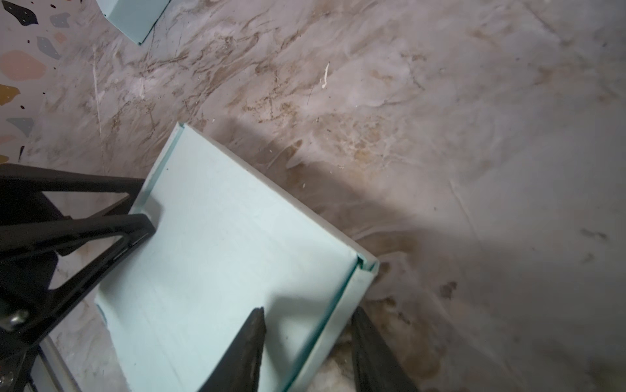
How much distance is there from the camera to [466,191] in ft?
0.361

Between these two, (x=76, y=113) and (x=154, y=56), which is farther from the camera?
(x=76, y=113)

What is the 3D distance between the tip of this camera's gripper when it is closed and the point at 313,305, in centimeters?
0.9

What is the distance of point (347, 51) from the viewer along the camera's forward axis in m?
0.156

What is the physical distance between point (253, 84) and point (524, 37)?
0.578ft

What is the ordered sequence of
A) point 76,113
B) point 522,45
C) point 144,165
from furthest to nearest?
point 76,113 > point 144,165 > point 522,45

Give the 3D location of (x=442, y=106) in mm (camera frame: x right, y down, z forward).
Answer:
(75, -45, 123)

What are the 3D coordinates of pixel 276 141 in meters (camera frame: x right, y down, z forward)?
(-0.023, -0.037, 0.167)

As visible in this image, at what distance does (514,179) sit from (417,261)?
2.25 inches

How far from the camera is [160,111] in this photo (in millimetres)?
245

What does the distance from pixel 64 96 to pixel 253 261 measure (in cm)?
52.5

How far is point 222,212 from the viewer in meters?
0.122

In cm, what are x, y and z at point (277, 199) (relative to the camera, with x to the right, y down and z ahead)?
(-1.5, 0.3, 10.9)

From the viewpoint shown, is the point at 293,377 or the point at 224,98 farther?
the point at 224,98

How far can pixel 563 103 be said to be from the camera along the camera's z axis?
0.101 meters

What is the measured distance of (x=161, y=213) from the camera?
5.73 inches

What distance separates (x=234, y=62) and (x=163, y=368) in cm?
22.3

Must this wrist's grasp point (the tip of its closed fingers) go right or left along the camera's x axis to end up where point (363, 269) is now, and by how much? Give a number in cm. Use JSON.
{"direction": "right", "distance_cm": 2.3}

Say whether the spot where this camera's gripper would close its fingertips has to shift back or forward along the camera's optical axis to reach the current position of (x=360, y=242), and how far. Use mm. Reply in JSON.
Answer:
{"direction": "forward", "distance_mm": 32}

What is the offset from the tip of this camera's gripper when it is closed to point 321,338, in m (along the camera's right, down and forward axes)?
(0.007, 0.003, -0.007)

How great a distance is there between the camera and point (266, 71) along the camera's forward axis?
0.614 ft

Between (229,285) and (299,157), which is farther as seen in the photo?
(299,157)

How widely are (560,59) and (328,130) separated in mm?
117

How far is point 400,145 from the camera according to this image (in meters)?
0.128

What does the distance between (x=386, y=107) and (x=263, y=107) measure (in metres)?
0.096

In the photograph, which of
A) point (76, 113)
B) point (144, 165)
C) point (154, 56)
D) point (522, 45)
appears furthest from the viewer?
point (76, 113)

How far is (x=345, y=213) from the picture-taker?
0.440 feet
